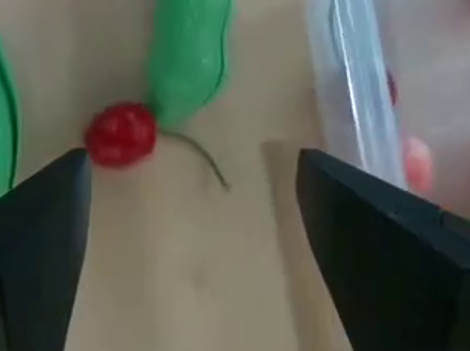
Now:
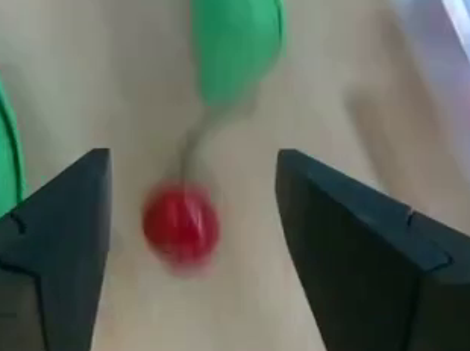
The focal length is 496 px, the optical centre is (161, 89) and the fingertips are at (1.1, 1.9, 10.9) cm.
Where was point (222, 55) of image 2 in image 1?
[168, 85]
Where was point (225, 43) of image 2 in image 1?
[172, 75]
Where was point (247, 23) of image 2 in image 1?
[195, 63]
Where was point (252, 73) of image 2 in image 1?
[189, 106]
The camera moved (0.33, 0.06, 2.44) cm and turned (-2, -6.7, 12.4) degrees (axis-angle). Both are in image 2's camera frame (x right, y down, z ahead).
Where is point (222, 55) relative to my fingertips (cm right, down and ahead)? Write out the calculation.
Match in image 1: (168, 85)
Lens distortion: small
Without the rotation = (168, 85) rotated by (2, 6.7, -12.4) degrees = (223, 60)
Disparity in y = 60 - 55 = 5 px, too small to triangulate
Depth ≈ 14.9 cm
Right of the camera = (x - centre x) × depth / focal length = (222 - 161) × 14.9 / 496 = 1.8 cm
Down from the camera = (y - centre y) × depth / focal length = (55 - 89) × 14.9 / 496 = -1.0 cm
Offset = (right, down, depth) - fingertips = (1.8, -1.0, 14.9) - (1.1, 1.9, 10.9) = (0.7, -2.9, 4.0) cm
Is that point where the fingertips would close? no
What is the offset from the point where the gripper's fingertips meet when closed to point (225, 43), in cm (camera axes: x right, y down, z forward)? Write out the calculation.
Match in image 1: (172, 75)
Lens distortion: small
Without the rotation = (172, 75) rotated by (2, 6.7, -12.4) degrees = (225, 49)
Disparity in y = 49 - 43 = 6 px, too small to triangulate
Depth ≈ 14.8 cm
Right of the camera = (x - centre x) × depth / focal length = (225 - 161) × 14.8 / 496 = 1.9 cm
Down from the camera = (y - centre y) × depth / focal length = (43 - 89) × 14.8 / 496 = -1.4 cm
Offset = (right, down, depth) - fingertips = (1.9, -1.4, 14.8) - (1.1, 1.9, 10.9) = (0.8, -3.3, 3.9) cm
Is that point where the fingertips would close? no
